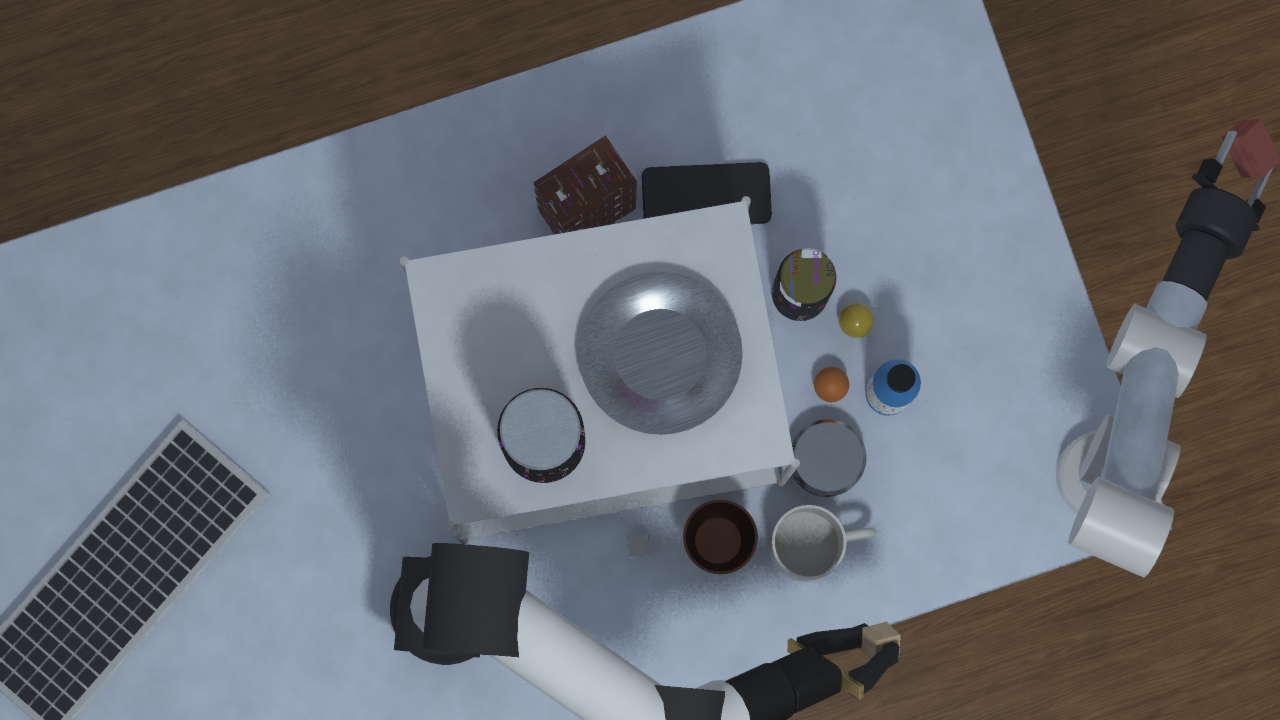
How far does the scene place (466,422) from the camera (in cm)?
290.7

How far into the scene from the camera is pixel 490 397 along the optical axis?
291.0 centimetres

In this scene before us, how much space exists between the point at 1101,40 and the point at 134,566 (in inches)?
70.10

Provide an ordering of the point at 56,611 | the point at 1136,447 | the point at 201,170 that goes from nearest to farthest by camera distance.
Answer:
the point at 1136,447 < the point at 56,611 < the point at 201,170

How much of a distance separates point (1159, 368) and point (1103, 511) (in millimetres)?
224

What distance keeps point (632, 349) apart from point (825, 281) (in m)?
0.27

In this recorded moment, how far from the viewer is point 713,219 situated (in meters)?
2.93

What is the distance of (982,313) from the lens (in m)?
3.20

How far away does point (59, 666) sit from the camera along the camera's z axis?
313.3 centimetres

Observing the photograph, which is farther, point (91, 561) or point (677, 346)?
point (91, 561)

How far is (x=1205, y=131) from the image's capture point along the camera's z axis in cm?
418.7

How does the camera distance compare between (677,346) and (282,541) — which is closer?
(677,346)

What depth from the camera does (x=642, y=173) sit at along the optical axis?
3.21m

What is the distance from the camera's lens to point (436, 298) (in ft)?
9.59

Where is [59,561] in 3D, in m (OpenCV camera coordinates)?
(-0.646, 0.224, 3.147)

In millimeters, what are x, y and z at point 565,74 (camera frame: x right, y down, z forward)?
(-85, -326, 3230)

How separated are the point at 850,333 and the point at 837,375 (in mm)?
51

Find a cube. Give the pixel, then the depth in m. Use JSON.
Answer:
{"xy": [878, 638], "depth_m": 2.925}
